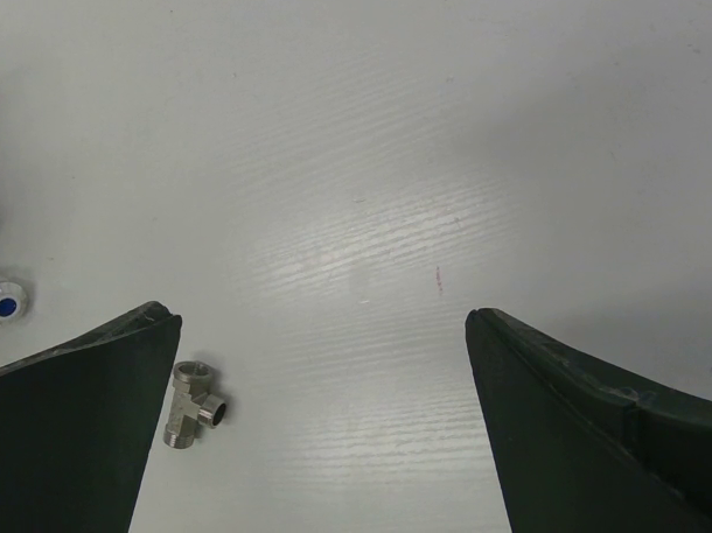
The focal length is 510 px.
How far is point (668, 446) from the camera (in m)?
0.062
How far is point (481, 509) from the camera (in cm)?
27.3
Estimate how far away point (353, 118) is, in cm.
30.7
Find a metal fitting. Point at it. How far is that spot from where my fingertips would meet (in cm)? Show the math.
Where the fingertips would meet: pixel (320, 312), depth: about 14.9 cm
Metal fitting: pixel (196, 405), depth: about 32.4 cm
Forward = object depth - fingertip depth = 32.4 - 14.9 = 17.5 cm
Right of the fingertips: about -8.3 cm
Down from the fingertips: about 8.1 cm
Distance = sqrt(forward^2 + right^2 + down^2) = sqrt(17.5^2 + (-8.3)^2 + 8.1^2) = 21.0 cm
